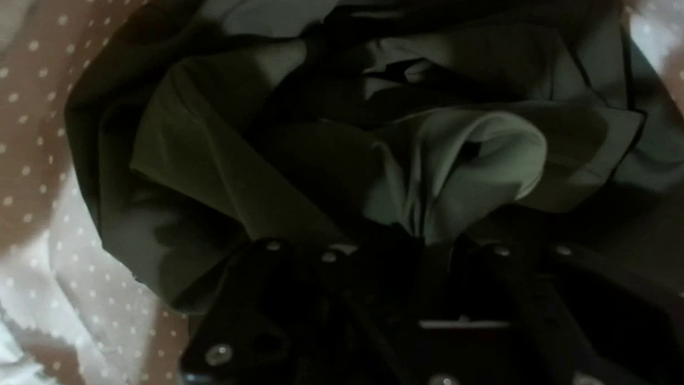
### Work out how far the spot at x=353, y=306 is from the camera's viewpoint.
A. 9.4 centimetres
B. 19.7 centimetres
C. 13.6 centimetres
A

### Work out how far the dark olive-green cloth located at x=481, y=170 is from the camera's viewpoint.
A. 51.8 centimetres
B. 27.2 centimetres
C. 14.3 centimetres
C

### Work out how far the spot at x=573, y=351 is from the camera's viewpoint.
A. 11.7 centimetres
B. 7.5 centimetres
B

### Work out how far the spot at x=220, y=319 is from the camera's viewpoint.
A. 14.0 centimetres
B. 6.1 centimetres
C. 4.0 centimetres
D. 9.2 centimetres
D

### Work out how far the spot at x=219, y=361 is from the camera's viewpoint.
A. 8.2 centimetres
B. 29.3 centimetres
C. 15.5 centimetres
A

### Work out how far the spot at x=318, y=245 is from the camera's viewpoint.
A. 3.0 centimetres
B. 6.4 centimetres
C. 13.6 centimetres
C

